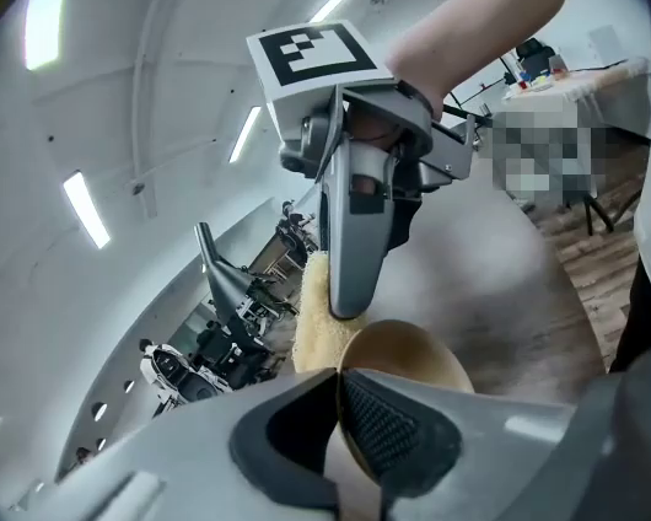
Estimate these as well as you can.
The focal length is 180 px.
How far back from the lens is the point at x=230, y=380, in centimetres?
185.2cm
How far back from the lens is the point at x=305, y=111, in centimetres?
9.5cm
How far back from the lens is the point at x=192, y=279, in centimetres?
384.4cm
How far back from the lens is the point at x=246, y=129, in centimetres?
271.2cm
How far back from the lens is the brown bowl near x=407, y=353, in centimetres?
14.0cm
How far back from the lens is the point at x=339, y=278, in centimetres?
10.2cm
